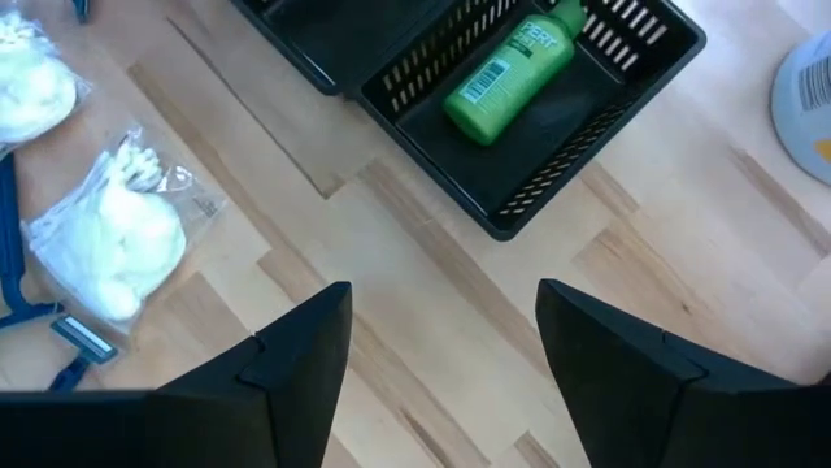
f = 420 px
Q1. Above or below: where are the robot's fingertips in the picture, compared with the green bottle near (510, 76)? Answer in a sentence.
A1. The robot's fingertips appear below the green bottle near (510, 76) in the picture.

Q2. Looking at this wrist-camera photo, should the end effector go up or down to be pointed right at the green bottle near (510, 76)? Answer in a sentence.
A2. Go up.

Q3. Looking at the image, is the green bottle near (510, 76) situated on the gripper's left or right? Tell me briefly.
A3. My answer: right.

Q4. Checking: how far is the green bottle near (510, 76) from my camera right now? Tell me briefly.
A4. 24.5 centimetres or so.

